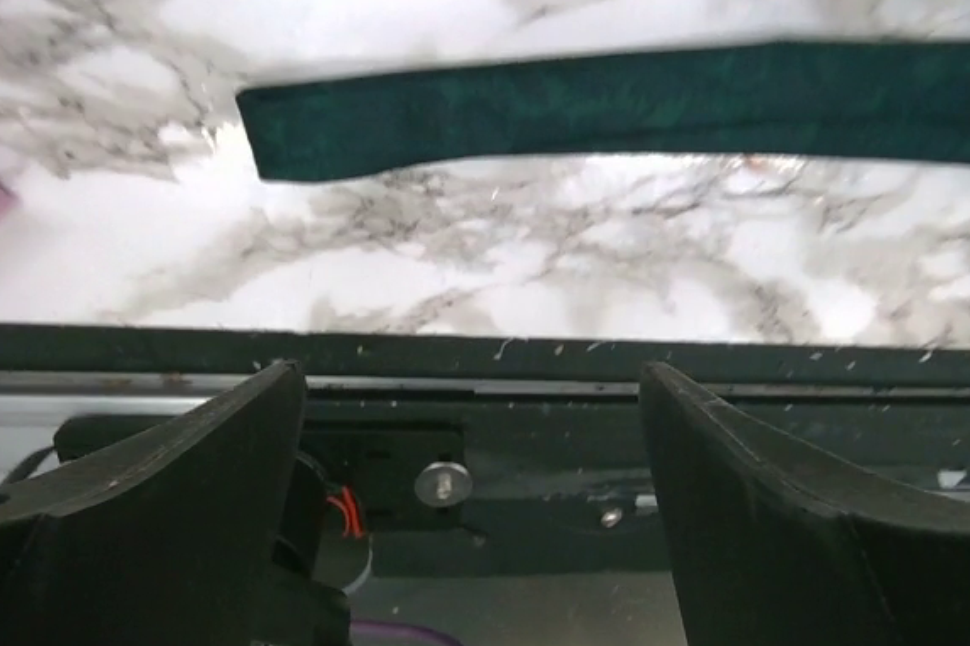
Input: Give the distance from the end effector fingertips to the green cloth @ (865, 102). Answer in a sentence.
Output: The gap is 22.2 cm.
